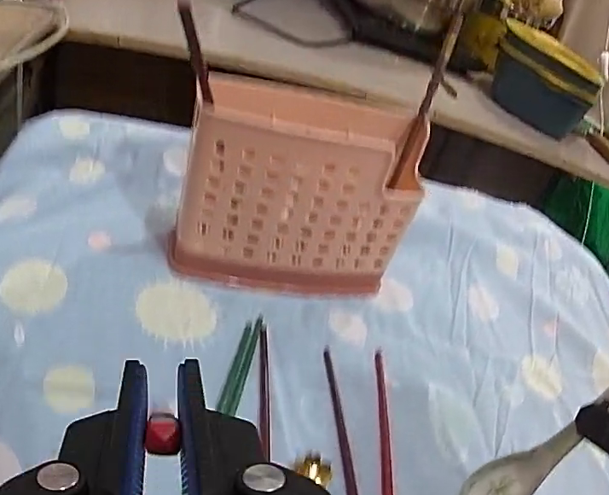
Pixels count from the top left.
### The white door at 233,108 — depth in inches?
white door not visible

